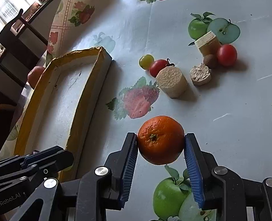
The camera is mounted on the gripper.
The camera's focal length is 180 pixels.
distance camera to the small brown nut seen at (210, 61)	8.6 inches
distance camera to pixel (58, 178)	9.1 inches
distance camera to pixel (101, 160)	9.9 inches
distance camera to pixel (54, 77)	16.6 inches
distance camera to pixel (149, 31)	12.7 inches
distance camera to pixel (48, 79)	16.1 inches
